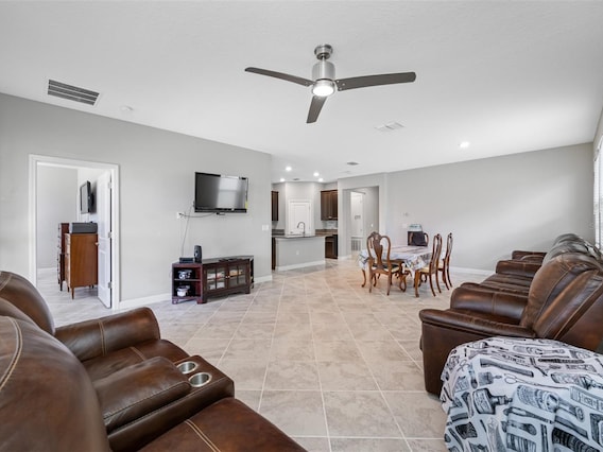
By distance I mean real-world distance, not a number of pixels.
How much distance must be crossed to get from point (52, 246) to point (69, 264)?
3.64 m

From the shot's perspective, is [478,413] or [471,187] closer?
[478,413]

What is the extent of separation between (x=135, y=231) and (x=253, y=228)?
2107mm

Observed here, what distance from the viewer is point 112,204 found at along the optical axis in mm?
3717

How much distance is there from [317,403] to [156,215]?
11.5 feet

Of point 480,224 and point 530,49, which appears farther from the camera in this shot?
point 480,224

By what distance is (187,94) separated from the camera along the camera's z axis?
298cm

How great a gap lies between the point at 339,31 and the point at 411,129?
2634 millimetres

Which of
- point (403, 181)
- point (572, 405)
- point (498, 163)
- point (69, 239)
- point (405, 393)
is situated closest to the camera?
point (572, 405)

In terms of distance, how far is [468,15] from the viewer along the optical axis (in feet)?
6.36

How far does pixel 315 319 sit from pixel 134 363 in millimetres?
2400

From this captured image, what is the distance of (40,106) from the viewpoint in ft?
10.1

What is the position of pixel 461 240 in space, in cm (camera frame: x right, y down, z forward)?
(383, 35, 679)

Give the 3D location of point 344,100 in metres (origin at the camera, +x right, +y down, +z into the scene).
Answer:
(0.49, -1.45, 3.18)

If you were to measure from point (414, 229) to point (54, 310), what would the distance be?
755cm

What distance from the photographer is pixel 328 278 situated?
608cm

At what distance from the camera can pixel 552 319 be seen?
1617 mm

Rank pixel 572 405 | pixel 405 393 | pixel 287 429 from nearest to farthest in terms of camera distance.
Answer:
1. pixel 572 405
2. pixel 287 429
3. pixel 405 393

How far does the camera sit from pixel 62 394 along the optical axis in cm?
52

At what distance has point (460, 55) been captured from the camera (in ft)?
7.84

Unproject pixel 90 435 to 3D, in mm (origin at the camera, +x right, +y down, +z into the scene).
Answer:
(-457, 453, 564)

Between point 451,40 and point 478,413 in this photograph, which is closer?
point 478,413

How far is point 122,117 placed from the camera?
359 centimetres
